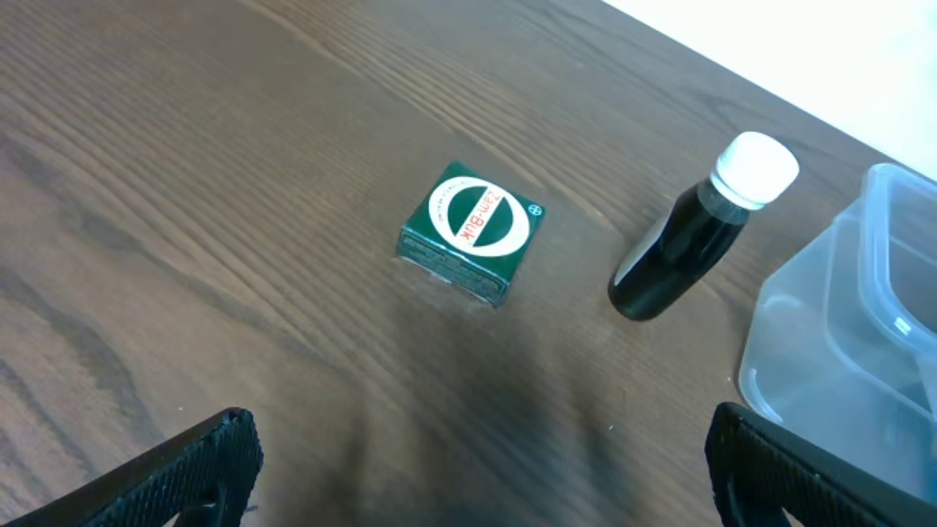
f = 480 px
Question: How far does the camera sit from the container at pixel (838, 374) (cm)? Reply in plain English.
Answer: Seen from the camera, the container at pixel (838, 374) lies at a depth of 22.3 cm.

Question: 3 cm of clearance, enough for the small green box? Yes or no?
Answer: No

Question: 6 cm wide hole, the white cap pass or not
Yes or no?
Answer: Yes

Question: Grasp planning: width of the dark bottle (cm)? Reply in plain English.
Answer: The dark bottle has a width of 3.3 cm.

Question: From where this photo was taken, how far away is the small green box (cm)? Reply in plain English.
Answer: The depth of the small green box is 25.2 cm.

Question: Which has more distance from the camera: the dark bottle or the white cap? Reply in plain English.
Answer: Ranking the white cap and the dark bottle by depth, the farther comes out as the dark bottle.

